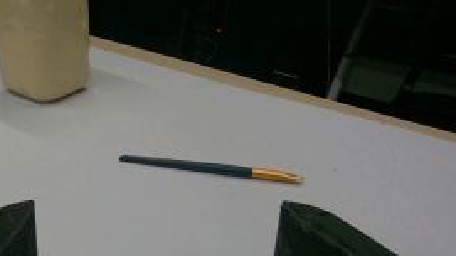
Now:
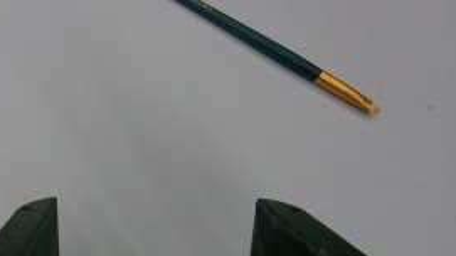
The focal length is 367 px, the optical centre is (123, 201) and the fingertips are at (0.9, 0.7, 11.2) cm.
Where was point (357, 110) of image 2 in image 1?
[289, 182]
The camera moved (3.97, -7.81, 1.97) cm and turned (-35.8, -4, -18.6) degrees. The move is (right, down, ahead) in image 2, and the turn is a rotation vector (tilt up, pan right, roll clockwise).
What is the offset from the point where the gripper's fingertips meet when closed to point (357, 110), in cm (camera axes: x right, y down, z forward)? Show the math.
Same point in image 1: (289, 182)
Lens distortion: small
Corrected for the turn = (289, 182) rotated by (35.8, 4, 18.6) degrees = (402, -10)
Parallax in y = -10 - 110 = -120 px
Pixels from centre = -10 - 201 = -211 px
Depth = (focal length * move down - pixels from centre * move ahead) / parallax = (367 * (-7.81) - (-211) * 1.97) / (-120) = (-2866.27 - (-415.67)) / (-120) = -2450.6 / (-120) = 20.4 cm
Right of the camera = (x - centre x) * depth / focal length = (357 - 123) * 20.4 / 367 = 13.0 cm
Down from the camera = (y - centre y) * depth / focal length = (110 - 201) * 20.4 / 367 = -5.1 cm
From the fingertips = (right, down, depth) - fingertips = (13.0, -5.1, 20.4) - (0.9, 0.7, 11.2) = (12.1, -5.8, 9.2) cm
Would the fingertips close on that exact spot? no
